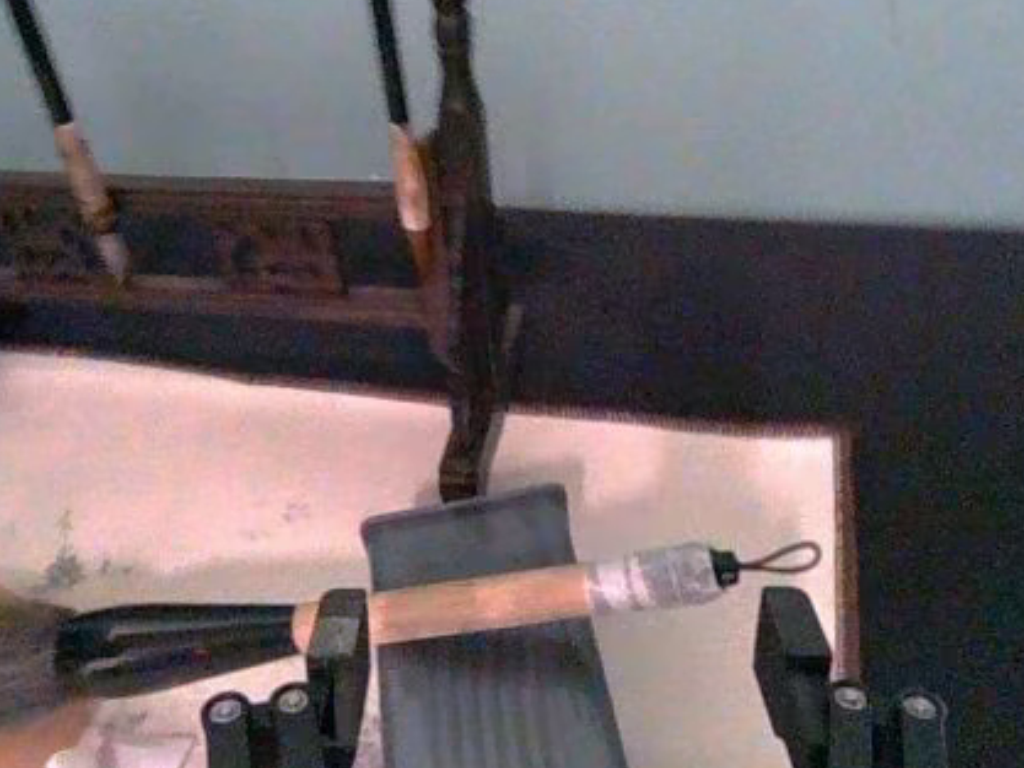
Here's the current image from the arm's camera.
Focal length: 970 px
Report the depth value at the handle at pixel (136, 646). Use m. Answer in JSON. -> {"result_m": 0.27}
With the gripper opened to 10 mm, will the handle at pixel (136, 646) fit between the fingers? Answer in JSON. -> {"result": false}
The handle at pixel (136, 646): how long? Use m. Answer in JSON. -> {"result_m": 0.07}
